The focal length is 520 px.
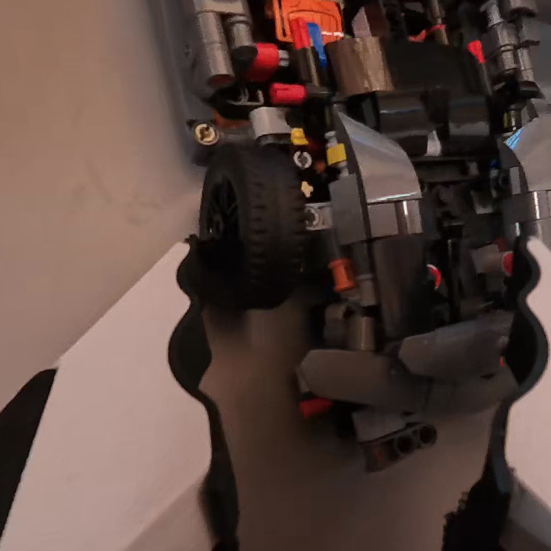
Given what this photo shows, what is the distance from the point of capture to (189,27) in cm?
13.8

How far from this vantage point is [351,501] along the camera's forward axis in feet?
0.500

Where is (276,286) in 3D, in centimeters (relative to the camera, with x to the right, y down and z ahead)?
(0.2, 0.3, 12.7)

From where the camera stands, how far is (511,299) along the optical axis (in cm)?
12.0

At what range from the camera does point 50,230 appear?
149 millimetres

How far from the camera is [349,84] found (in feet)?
0.440

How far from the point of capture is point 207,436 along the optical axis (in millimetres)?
78

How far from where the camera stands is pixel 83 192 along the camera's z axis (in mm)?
154

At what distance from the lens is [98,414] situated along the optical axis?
8.4cm

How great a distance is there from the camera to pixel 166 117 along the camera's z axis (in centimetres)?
16.7
